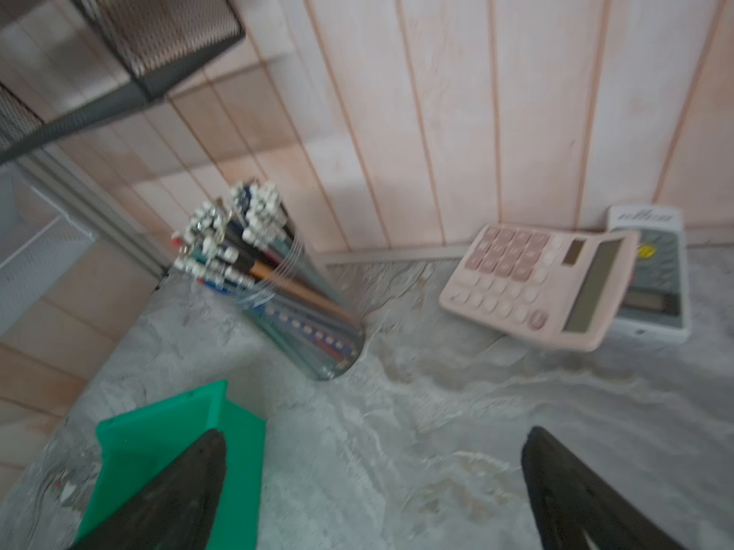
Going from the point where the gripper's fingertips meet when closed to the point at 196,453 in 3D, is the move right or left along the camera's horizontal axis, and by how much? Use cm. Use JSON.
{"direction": "left", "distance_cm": 4.9}

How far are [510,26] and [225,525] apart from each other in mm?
428

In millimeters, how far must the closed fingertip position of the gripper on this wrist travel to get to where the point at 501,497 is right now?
199

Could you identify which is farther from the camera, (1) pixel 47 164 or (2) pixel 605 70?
(1) pixel 47 164

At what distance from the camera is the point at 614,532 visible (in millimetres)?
59

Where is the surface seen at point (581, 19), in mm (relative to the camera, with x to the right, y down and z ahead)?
(155, -171, 213)

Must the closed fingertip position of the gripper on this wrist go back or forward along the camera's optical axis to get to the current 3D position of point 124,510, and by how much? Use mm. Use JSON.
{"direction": "back", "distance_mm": 28}

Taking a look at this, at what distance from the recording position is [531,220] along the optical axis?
33.4cm

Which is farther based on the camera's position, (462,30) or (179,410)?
(179,410)

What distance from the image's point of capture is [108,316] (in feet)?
1.774

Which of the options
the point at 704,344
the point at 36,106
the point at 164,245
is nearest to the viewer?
the point at 704,344

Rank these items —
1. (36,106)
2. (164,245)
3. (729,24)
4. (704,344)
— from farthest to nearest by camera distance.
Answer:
(164,245)
(36,106)
(704,344)
(729,24)

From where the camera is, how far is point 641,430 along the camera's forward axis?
0.730 ft

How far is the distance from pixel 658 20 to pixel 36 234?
0.730 meters

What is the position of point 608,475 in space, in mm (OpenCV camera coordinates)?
(173, 134, 215)

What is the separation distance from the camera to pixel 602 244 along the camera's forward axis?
278mm

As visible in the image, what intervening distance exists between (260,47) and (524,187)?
11.39 inches

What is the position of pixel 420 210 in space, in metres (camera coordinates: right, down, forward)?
(0.066, -0.074, 0.371)

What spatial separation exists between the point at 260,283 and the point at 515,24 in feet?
0.878

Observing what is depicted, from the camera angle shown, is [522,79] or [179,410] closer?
[522,79]

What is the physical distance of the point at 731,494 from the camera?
18.8cm

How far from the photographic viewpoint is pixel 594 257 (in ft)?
0.898

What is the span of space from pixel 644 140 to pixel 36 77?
2.164ft

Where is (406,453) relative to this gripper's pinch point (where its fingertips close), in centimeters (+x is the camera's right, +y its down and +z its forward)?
(3.1, 9.9, 17.9)

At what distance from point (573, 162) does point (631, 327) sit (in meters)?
0.146

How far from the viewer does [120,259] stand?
1.836 feet

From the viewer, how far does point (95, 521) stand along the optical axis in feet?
0.967
